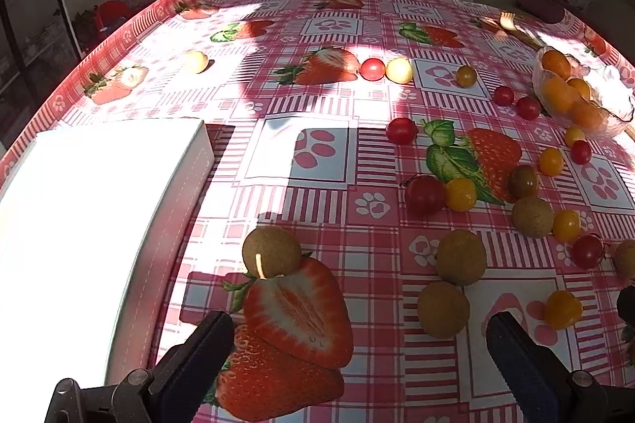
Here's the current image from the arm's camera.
(1) If you cut out the yellow cherry tomato at (x=562, y=309) and the round brownish fruit at (x=272, y=252) and pasted them in a row keeping their left-to-right order, which would be leftmost, the round brownish fruit at (x=272, y=252) or the yellow cherry tomato at (x=562, y=309)?
Solution: the round brownish fruit
(2) Which way should a virtual pan shift the view, left or right, so that the yellow cherry tomato at (x=562, y=309) drifts toward the edge?
Solution: left
(3) Scanning the photo from its left edge to its right, does the centre come before or after the white foam box at (x=108, y=220)?
Solution: after
